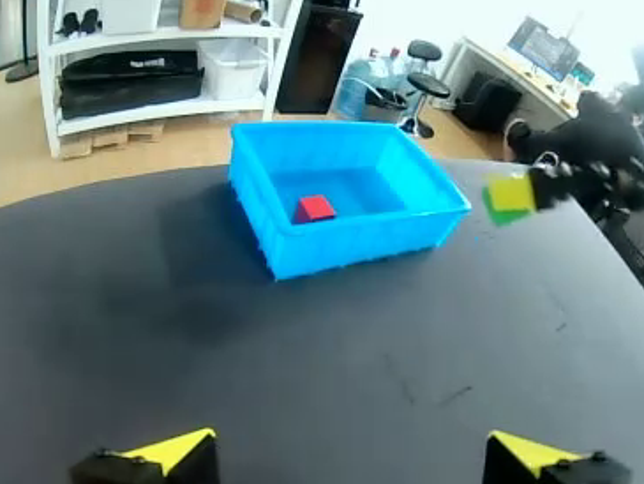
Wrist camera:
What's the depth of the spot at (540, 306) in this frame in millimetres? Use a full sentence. The camera's distance to the spot at (540, 306) comes out to 421 mm.
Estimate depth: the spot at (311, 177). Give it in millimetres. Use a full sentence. Seen from the camera, the spot at (311, 177) lies at a depth of 458 mm.
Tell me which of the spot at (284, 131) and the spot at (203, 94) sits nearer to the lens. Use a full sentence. Depth-wise, of the spot at (284, 131) and the spot at (203, 94), the nearer is the spot at (284, 131).
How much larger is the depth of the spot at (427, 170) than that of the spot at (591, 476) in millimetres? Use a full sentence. Subtracting the depth of the spot at (591, 476) from that of the spot at (427, 170) gives 383 mm.
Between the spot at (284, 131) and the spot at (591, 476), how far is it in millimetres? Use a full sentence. distance from the spot at (591, 476) to the spot at (284, 131) is roughly 405 mm
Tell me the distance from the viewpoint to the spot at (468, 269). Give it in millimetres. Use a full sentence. As far as I can tell, the spot at (468, 269) is 427 mm from the camera.
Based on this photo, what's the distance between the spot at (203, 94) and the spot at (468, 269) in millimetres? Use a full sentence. The distance of the spot at (203, 94) from the spot at (468, 269) is about 1735 mm.
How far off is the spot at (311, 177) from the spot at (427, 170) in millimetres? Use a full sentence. The direct distance between the spot at (427, 170) and the spot at (311, 177) works out to 142 mm.
